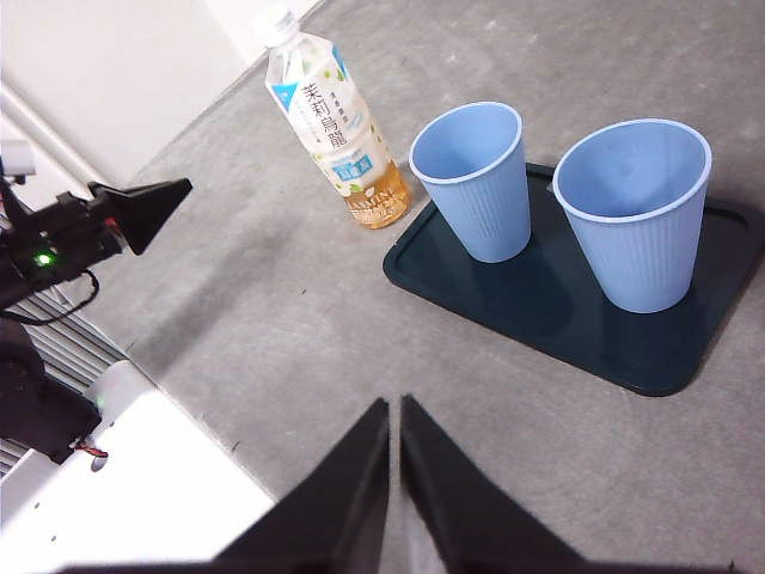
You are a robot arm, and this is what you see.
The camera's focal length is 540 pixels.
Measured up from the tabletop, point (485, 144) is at 79 millimeters.
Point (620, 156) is 85 millimeters above the tabletop.
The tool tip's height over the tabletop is 236 millimeters.
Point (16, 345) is 121 millimeters above the tabletop.
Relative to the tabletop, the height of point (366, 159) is 79 millimeters.
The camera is 342 millimeters above the tabletop.
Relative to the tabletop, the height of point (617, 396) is 0 millimeters.
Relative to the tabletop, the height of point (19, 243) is 180 millimeters.
